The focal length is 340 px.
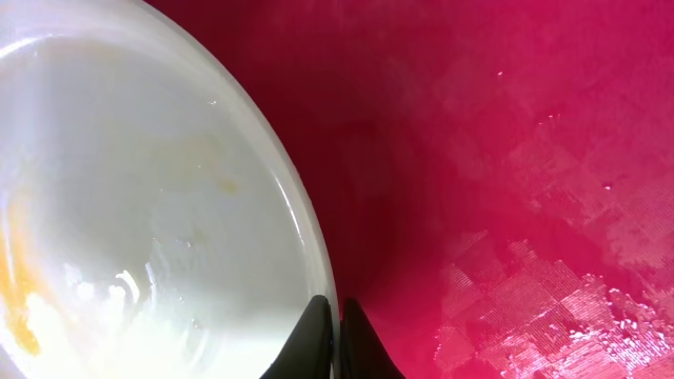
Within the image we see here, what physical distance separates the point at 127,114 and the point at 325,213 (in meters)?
0.069

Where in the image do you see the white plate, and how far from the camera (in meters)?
(137,200), 0.111 meters

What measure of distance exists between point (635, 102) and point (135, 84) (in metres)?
0.135

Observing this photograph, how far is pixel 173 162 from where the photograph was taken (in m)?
0.105

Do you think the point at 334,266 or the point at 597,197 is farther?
the point at 334,266

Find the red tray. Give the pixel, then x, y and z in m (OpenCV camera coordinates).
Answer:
[506, 158], at (0.045, -0.008, 0.089)

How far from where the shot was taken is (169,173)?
106mm

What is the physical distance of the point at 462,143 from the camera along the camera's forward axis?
0.297 feet

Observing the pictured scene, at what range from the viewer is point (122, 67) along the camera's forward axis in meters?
0.104

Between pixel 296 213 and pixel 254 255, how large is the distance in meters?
0.019

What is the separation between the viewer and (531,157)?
0.286 feet

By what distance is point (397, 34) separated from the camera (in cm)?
9.0

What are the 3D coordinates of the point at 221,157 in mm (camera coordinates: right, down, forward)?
(-33, -9, 101)

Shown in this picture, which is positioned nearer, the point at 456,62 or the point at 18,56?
the point at 456,62

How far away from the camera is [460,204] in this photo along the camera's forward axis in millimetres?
93

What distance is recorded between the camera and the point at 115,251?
11.5 cm

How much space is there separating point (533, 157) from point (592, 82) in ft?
0.070

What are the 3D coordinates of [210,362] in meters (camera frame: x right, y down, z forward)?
(-0.041, 0.058, 0.113)
